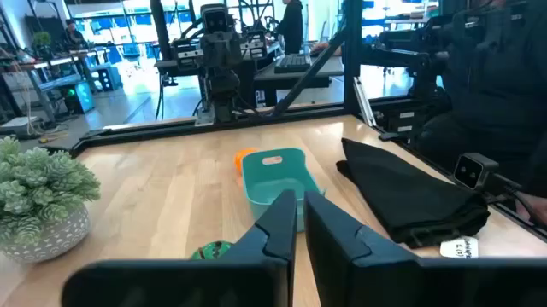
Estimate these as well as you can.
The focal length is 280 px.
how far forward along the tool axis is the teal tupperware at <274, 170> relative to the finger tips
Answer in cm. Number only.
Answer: 34.8
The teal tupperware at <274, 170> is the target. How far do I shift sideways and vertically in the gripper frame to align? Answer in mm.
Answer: 13 left; 132 down
